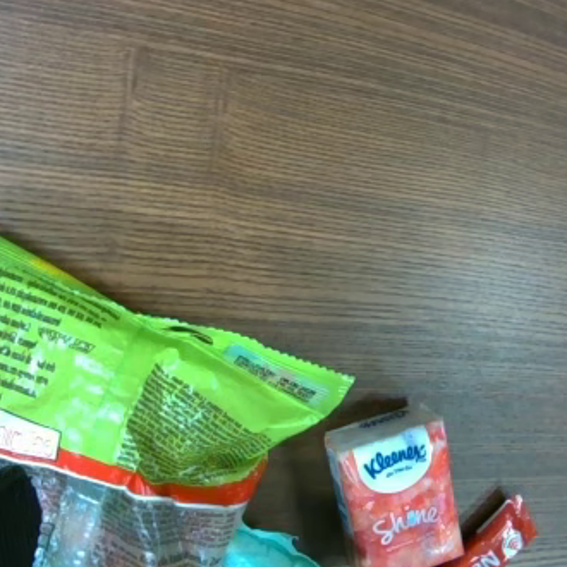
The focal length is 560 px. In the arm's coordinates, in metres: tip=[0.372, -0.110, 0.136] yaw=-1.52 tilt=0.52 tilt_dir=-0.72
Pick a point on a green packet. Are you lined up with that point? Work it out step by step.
Green packet: at (138, 401)
Where the gripper would land: (200, 367)
Offset right in the image ~ -0.021 m
Offset up in the image ~ -0.009 m
Image right, in the arm's axes = (cos(yaw), sin(yaw)) = (cos(-1.52), sin(-1.52)) = (0.051, -0.999)
Image up, in the arm's axes = (-sin(yaw), cos(yaw)) = (0.999, 0.051)
Move = offset right * image right + offset up * image up = -0.021 * (0.051, -0.999) + (-0.009) * (0.999, 0.051) = (-0.010, 0.021) m
Target = tip + move = (0.372, -0.110) + (-0.010, 0.021) = (0.362, -0.089) m
Length of the move = sqrt((-0.010)**2 + 0.021**2) = 0.023 m
Lined up (within 0.02 m)? 0.023 >= 0.02, so no
